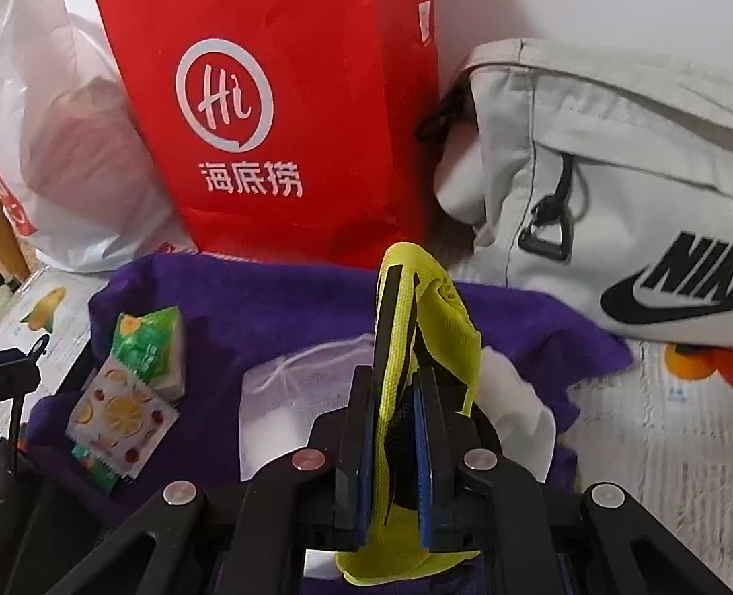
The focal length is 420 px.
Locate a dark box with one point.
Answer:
(3, 542)

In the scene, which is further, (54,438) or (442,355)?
(54,438)

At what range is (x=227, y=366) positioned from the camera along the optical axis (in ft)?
0.930

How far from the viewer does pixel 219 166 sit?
28.9 cm

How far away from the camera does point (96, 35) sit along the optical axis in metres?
0.324

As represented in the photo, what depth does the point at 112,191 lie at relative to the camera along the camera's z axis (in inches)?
12.89

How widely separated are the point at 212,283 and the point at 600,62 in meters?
0.309

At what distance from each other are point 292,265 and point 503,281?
5.82 inches

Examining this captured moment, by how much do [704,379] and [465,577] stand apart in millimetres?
207

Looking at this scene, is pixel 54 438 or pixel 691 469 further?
pixel 54 438

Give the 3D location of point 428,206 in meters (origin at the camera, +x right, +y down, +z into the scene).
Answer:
(0.048, -0.070, 0.314)

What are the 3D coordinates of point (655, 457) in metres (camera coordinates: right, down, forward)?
(0.170, 0.100, 0.191)

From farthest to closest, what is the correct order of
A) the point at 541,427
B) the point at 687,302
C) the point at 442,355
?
the point at 687,302 > the point at 541,427 > the point at 442,355

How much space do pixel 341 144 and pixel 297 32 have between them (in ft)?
0.245

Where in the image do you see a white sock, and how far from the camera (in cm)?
(520, 408), 15.6 cm

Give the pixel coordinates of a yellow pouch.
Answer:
(433, 314)

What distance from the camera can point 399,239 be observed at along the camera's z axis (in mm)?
288

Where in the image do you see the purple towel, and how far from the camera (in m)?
(265, 314), 0.307 m

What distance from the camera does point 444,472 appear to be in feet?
0.242

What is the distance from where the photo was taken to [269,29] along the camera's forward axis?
0.197 m

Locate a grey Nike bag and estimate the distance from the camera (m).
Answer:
(675, 220), 0.180 m

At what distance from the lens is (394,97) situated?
0.224 metres
